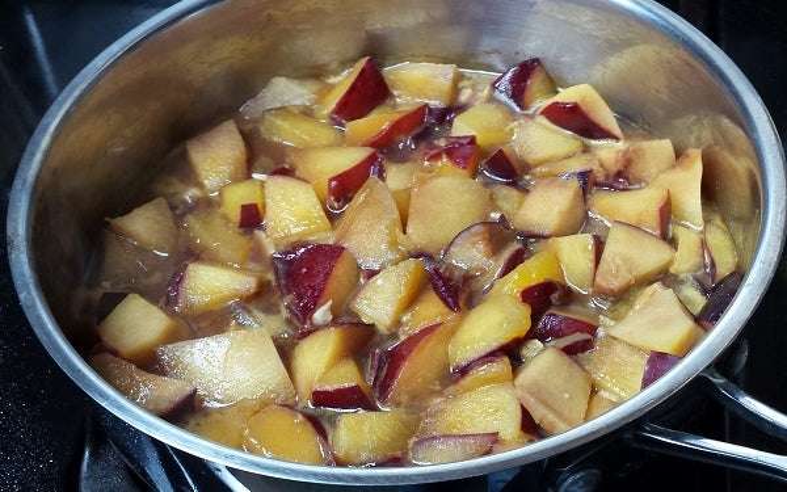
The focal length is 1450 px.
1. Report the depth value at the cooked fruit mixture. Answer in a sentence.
The depth is 46.5 centimeters.
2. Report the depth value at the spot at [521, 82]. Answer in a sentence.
The depth is 54.2 centimeters.
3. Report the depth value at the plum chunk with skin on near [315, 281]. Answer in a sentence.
The depth is 46.9 centimeters.
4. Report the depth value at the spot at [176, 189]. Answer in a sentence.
The depth is 52.8 centimeters.
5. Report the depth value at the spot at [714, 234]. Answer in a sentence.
The depth is 48.8 centimeters.
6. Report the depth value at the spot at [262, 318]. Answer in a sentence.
The depth is 47.1 centimeters.
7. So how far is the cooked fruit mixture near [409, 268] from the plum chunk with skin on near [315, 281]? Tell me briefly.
Just about 3.1 centimeters.
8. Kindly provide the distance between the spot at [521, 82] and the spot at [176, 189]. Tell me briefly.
roughly 13.4 centimeters
